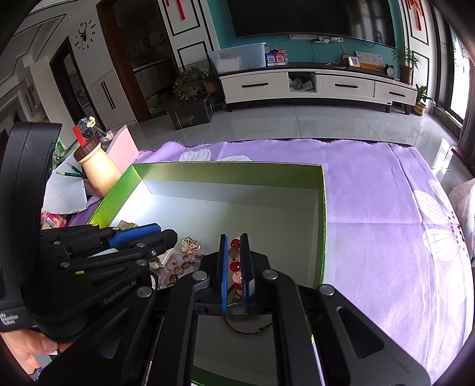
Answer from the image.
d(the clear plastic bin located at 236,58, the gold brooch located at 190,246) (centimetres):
163
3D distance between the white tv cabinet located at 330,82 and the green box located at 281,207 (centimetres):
159
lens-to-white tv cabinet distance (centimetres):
122
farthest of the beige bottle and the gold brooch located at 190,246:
beige bottle
